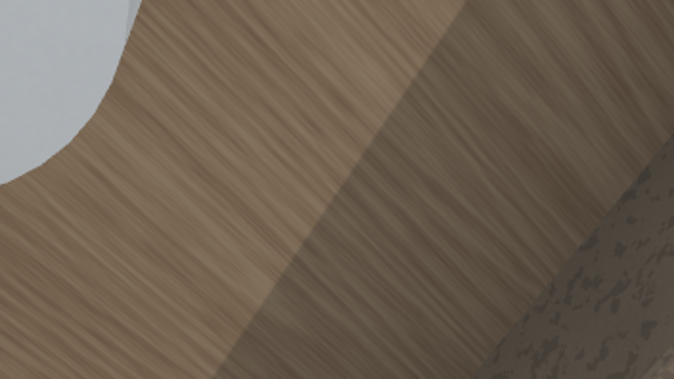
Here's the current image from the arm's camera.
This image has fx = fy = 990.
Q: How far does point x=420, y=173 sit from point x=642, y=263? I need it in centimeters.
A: 4.1 cm.
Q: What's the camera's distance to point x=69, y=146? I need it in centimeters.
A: 17.8 cm.
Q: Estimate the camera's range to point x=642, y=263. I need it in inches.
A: 6.8 in.
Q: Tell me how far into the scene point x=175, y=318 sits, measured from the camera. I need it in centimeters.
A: 19.7 cm.
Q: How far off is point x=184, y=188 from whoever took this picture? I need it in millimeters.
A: 183 mm.
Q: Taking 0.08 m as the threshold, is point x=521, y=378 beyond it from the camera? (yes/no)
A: Yes.
